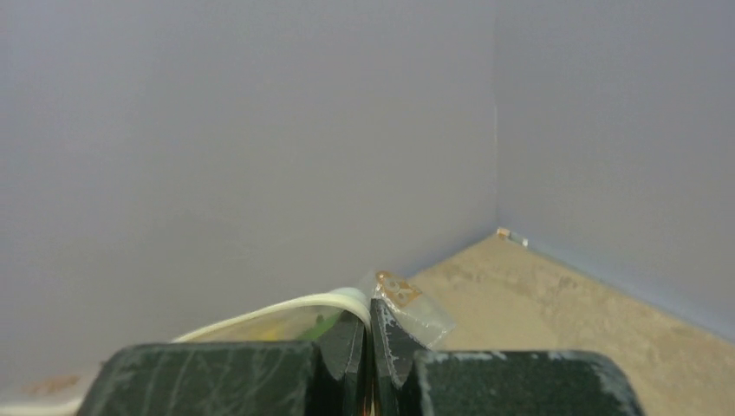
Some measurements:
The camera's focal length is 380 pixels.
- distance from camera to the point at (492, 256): 57.0 cm.
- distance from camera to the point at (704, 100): 34.0 cm.
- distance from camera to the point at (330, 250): 49.8 cm.
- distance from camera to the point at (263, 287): 46.7 cm.
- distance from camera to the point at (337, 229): 49.5 cm.
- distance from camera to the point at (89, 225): 35.9 cm.
